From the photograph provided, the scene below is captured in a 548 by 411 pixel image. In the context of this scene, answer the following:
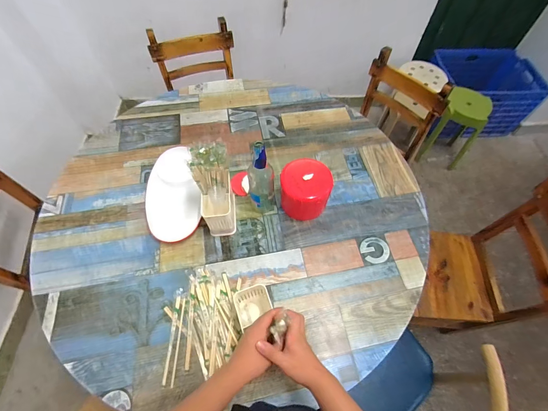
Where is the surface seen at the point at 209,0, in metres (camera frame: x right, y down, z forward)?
(-0.364, -1.179, 1.621)

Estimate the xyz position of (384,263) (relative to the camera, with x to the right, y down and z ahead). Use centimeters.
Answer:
(32.8, 17.1, 80.0)

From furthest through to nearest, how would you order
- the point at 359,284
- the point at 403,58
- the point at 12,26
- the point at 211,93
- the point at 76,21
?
the point at 403,58 > the point at 76,21 > the point at 12,26 > the point at 211,93 > the point at 359,284

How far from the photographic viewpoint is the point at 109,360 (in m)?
0.686

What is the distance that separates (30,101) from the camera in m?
1.484

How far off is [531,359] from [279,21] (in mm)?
2272

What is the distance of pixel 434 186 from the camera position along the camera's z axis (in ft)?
6.201

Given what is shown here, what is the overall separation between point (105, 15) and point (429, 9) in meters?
1.810

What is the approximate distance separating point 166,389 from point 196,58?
1.310 m

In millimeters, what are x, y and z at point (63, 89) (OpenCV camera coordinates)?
(-1164, -643, 1619)

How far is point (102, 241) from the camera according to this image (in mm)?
831

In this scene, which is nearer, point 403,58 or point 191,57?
point 191,57

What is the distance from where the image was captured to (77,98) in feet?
5.621

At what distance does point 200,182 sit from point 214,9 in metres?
1.453

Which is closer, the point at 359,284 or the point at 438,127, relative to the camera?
the point at 359,284

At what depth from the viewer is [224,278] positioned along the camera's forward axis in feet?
2.526

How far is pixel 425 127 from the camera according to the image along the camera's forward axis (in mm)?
1224

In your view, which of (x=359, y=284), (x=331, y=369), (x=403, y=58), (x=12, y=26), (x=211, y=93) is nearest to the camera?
(x=331, y=369)

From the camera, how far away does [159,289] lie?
2.508 ft

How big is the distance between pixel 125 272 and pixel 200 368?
12.87 inches

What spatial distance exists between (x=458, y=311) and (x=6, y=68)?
221.6 cm

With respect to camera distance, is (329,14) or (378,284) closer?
(378,284)

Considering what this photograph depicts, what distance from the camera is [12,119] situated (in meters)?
1.420
